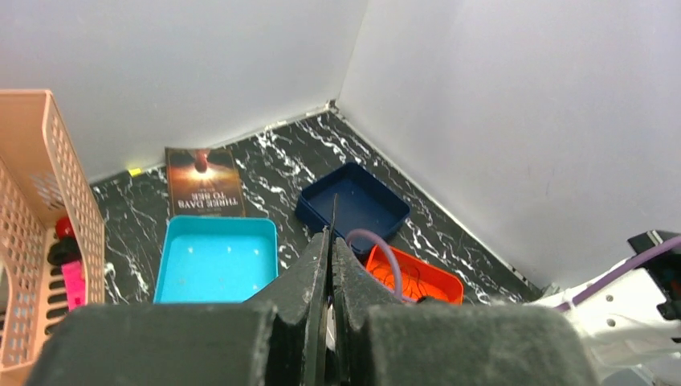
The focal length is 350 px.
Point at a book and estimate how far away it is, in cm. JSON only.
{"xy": [204, 181], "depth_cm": 72.1}
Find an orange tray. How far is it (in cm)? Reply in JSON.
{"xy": [426, 281], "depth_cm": 69.3}
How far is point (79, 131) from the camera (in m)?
0.601
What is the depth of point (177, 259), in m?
0.606
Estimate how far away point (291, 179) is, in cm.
80.1
